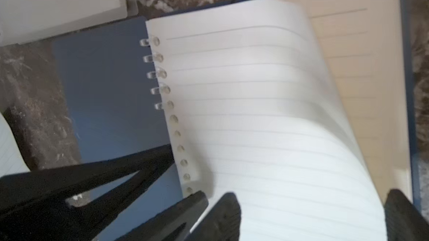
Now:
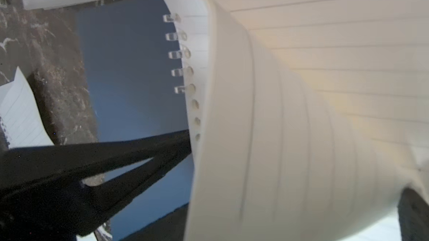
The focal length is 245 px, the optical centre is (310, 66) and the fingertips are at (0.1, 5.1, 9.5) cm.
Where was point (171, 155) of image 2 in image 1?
[152, 170]
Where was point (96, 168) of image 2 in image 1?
[82, 186]
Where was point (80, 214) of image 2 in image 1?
[68, 231]
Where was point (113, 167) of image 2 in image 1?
[98, 184]
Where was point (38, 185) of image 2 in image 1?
[29, 205]
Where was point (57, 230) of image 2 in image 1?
out of view
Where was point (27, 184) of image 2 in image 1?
[19, 204]
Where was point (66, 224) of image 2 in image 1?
out of view
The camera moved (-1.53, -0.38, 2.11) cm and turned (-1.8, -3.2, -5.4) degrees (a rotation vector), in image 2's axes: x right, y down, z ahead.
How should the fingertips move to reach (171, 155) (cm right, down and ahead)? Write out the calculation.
In image 1: (152, 170)
Lens distortion: small, but non-square pixels can throw off triangulation
Estimated depth ≈ 15.0 cm
Right of the camera ≈ -8.5 cm
Down from the camera ≈ 5.1 cm
Offset = (right, down, depth) - fingertips = (-8.5, 5.1, 15.0) - (0.1, 5.1, 9.5) = (-8.6, 0.0, 5.5) cm
If I closed now, would that point be between the fingertips? no
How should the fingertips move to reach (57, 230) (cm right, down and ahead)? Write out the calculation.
In image 1: out of view, so can't triangulate
Estimated depth ≈ 12.6 cm
Right of the camera ≈ -13.0 cm
Down from the camera ≈ 7.9 cm
Offset = (right, down, depth) - fingertips = (-13.0, 7.9, 12.6) - (0.1, 5.1, 9.5) = (-13.1, 2.8, 3.1) cm
If I closed now, would that point be between the fingertips? no
